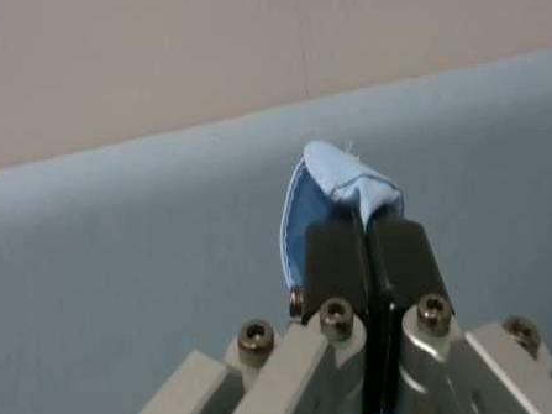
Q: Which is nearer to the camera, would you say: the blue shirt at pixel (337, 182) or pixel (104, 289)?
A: The blue shirt at pixel (337, 182) is closer to the camera.
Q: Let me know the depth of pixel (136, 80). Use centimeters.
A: I'd estimate 57 cm.
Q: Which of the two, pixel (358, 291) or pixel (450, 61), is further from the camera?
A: Pixel (450, 61), I'd say.
